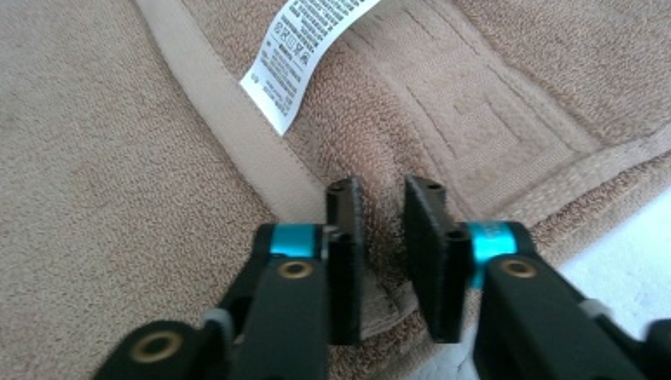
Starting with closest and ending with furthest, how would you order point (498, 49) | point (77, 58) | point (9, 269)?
point (9, 269)
point (498, 49)
point (77, 58)

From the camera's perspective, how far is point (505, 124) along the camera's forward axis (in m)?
0.119

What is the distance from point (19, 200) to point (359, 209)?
0.380 ft

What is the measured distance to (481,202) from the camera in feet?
0.329

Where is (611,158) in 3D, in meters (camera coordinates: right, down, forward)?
(0.073, -0.008, 0.098)

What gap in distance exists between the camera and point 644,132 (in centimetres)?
10.0

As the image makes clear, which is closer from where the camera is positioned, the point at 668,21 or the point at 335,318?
the point at 335,318

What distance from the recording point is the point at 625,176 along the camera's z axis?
0.314 feet

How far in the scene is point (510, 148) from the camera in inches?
4.39

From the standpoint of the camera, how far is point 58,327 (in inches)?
3.87

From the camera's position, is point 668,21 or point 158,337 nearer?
point 158,337

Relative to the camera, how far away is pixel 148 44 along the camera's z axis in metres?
0.166

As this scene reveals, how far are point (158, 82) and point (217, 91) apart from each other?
0.031 metres

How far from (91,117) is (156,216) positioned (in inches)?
2.52

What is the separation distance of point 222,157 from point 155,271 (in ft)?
0.138

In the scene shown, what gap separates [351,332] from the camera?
79 millimetres

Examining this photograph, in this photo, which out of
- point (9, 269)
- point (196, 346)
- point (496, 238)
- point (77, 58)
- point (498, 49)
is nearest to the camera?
point (196, 346)

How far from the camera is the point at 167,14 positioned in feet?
0.548

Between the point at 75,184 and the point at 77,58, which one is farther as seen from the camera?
the point at 77,58

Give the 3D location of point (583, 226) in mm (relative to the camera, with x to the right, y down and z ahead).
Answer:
(62, 9, 93)

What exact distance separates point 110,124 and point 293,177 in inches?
3.29

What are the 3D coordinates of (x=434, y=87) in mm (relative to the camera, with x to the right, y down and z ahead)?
(35, -36, 131)

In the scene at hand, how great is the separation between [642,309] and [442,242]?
52 millimetres
